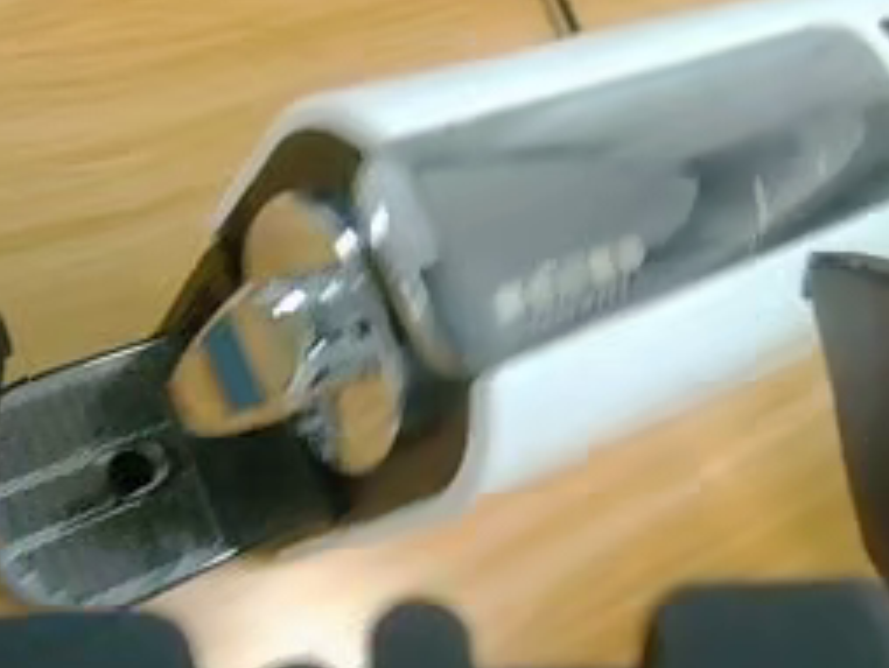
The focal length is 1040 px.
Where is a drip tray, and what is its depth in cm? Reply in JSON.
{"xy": [110, 501], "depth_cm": 35.2}
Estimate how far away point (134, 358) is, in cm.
36.6
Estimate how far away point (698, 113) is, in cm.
24.3
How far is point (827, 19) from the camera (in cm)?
27.7
